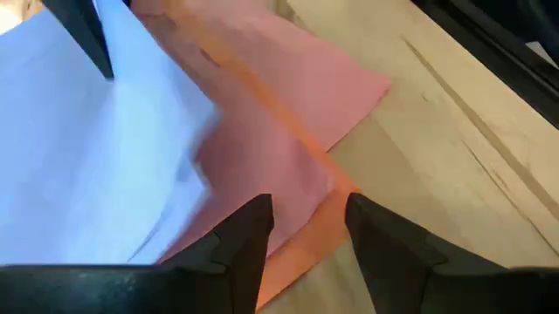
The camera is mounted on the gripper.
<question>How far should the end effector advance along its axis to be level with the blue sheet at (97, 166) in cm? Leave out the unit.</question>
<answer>3.6</answer>
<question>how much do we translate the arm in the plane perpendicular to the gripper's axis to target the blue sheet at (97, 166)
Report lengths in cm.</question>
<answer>10.4 to the left; 0.3 up</answer>
